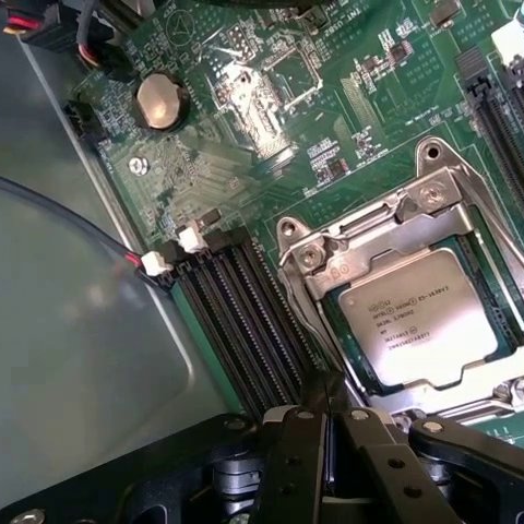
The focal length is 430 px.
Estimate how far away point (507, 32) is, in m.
0.108
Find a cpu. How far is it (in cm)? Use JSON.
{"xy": [429, 317], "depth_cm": 14.1}
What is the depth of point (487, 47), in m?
0.126
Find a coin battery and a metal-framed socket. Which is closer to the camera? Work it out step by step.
Coin battery: at (161, 100), depth ~ 16.2 cm
Metal-framed socket: at (427, 197), depth ~ 13.5 cm
Depths: 13.5 < 16.2
Closer to the camera: metal-framed socket
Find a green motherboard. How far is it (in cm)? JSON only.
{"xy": [259, 88], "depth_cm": 15.3}
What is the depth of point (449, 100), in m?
0.132
